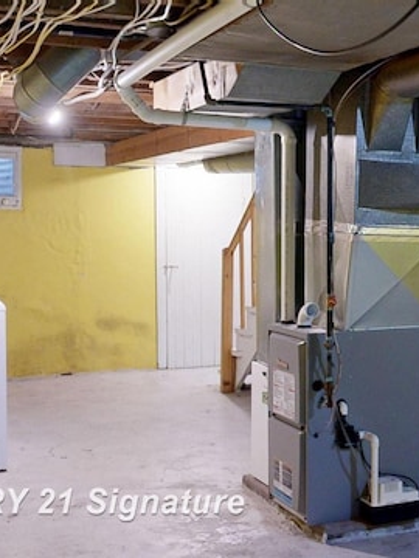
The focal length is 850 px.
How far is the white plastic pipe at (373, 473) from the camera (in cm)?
348.2
